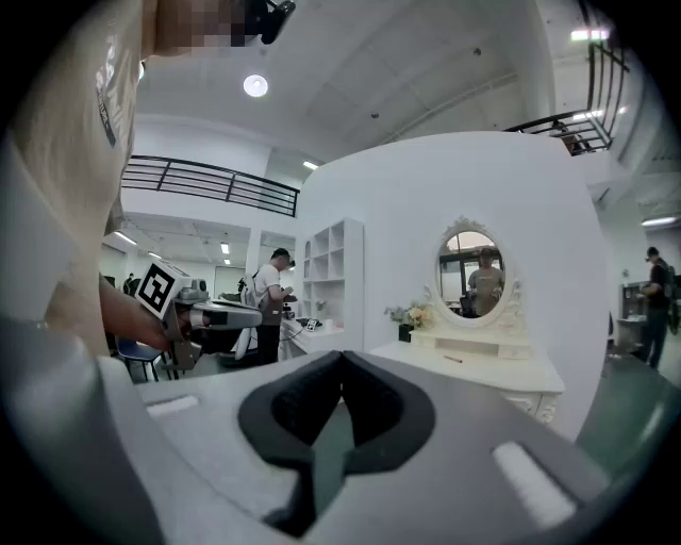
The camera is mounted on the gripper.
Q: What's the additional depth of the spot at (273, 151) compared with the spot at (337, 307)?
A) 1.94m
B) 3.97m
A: A
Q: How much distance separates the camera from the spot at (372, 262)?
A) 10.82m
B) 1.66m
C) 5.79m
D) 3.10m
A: B
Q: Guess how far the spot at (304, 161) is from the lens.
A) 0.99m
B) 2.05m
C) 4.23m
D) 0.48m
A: C
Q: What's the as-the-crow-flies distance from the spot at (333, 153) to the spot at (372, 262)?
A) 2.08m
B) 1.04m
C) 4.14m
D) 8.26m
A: C
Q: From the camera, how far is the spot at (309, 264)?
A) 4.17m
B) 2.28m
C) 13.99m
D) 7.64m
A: B
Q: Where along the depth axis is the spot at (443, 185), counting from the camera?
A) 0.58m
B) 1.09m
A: B
